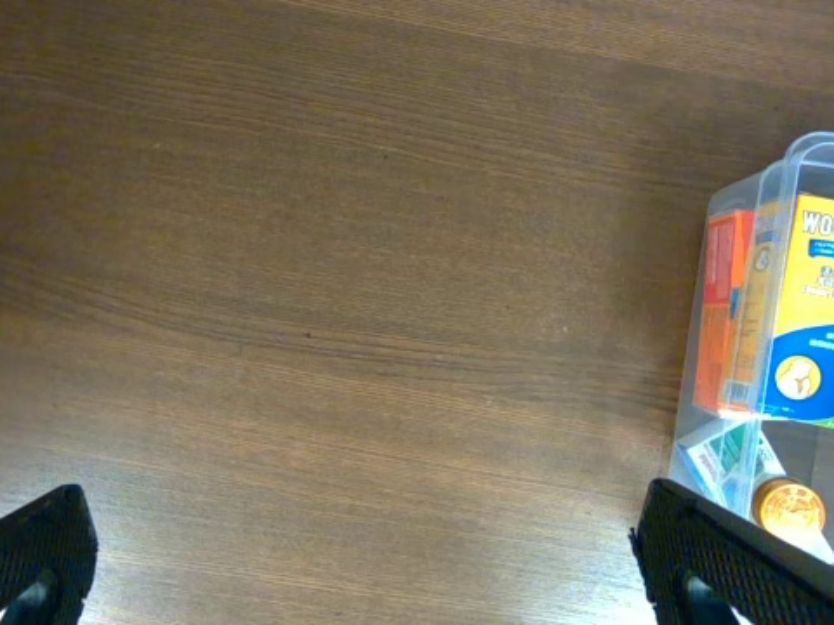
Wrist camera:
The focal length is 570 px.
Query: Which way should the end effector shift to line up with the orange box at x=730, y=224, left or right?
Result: Right
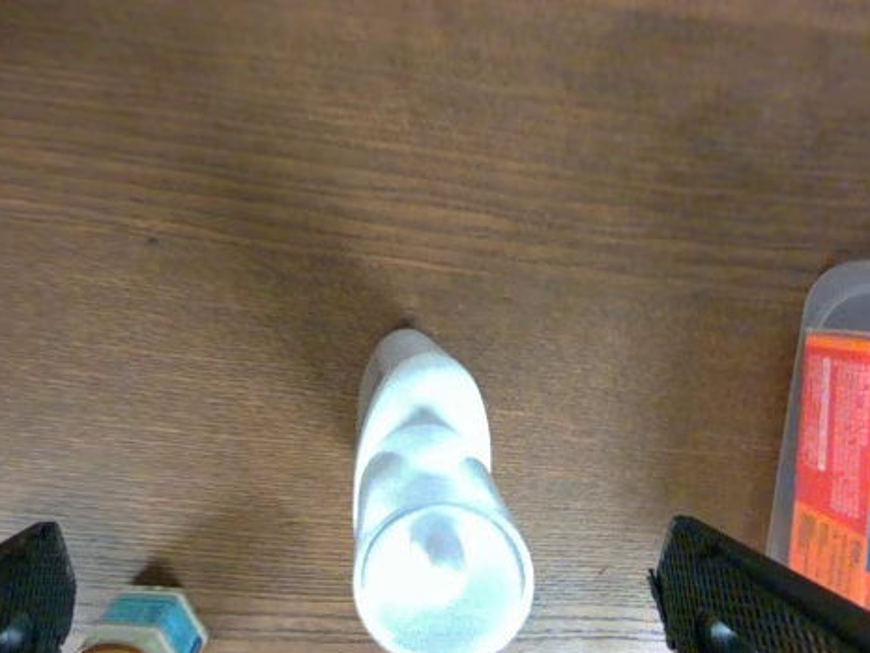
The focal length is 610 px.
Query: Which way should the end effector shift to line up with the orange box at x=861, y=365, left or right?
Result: Right
